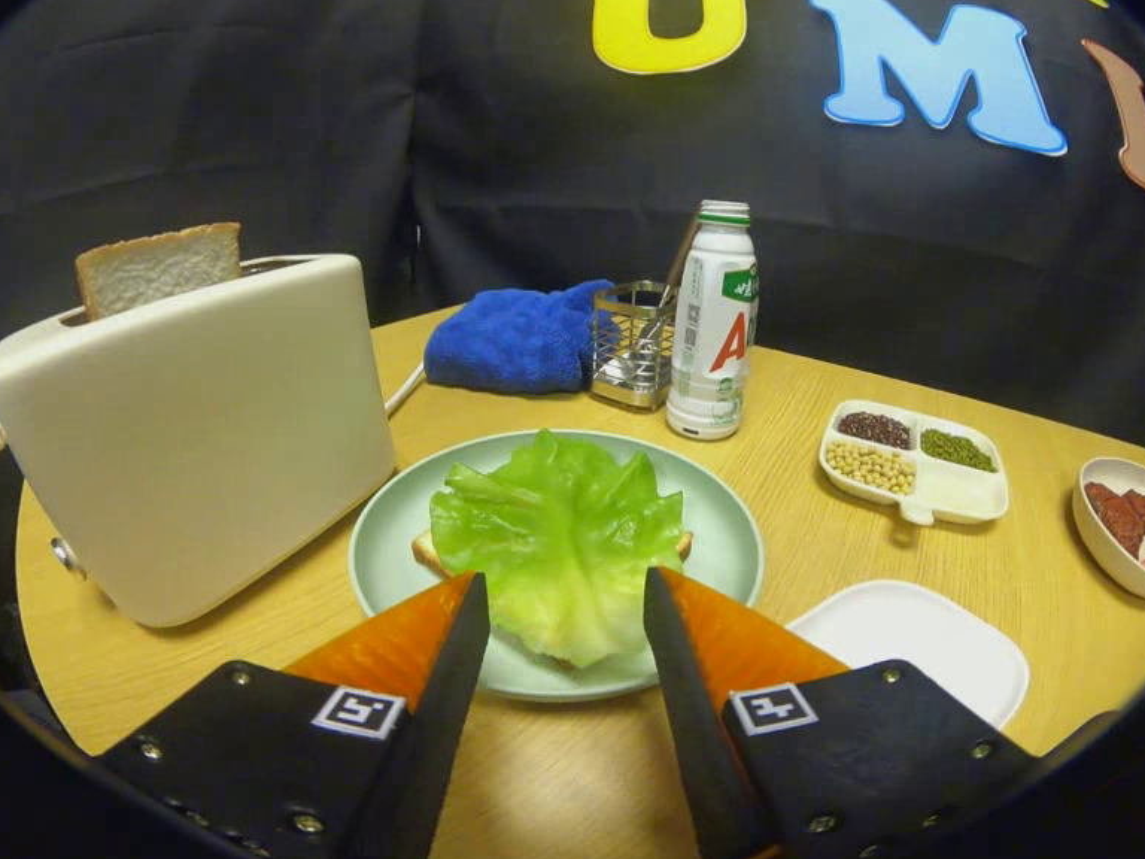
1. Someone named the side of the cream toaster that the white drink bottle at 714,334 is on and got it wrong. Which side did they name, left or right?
Left
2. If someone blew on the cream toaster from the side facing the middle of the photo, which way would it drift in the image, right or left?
Left
